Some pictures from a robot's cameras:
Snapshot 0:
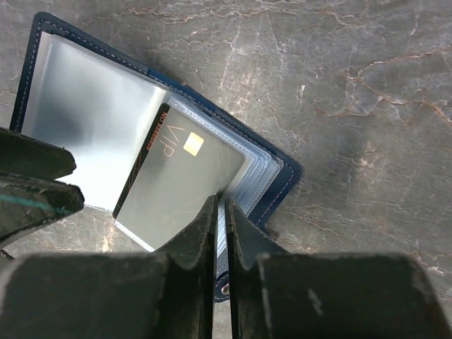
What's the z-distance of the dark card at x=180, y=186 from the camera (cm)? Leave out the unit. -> 16.2
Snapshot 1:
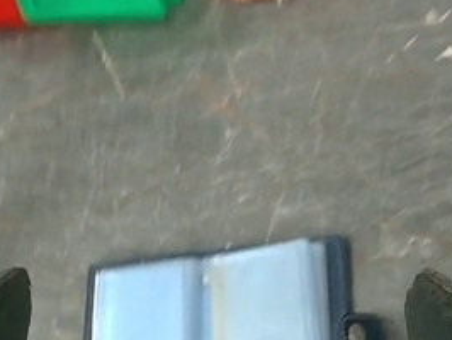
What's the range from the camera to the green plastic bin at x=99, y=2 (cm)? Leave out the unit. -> 43.8
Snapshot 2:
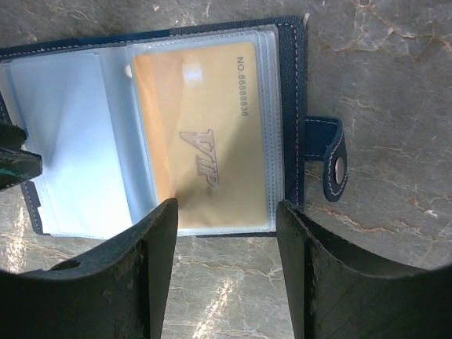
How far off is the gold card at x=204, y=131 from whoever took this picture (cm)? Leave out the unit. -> 14.3
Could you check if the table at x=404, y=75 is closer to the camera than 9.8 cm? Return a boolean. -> false
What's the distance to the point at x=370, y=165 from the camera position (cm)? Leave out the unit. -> 14.4
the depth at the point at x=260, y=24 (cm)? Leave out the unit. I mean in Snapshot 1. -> 41.5
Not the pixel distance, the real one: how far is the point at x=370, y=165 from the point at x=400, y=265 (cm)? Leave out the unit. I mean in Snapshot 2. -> 8.1
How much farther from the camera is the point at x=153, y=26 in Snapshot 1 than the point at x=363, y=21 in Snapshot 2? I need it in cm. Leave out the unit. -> 33.4
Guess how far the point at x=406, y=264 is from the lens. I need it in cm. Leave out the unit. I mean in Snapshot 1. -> 31.8
